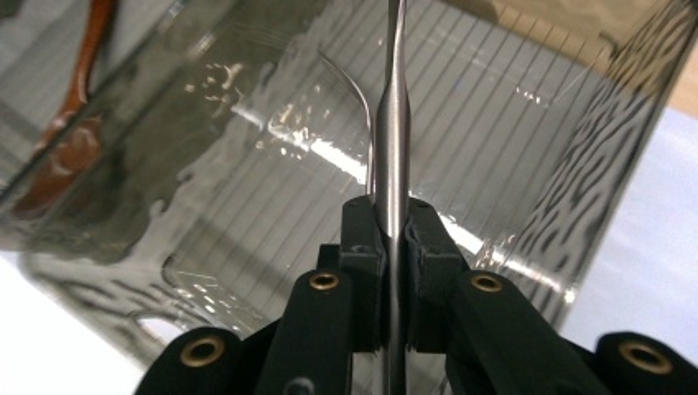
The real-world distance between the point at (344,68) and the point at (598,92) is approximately 144 mm.
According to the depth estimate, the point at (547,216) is 160 mm from the camera.
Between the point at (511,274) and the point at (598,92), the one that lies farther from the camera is the point at (598,92).
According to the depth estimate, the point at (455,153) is 197 mm from the camera.
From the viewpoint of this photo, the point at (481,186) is 191 mm away.
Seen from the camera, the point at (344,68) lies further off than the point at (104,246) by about 29 mm.
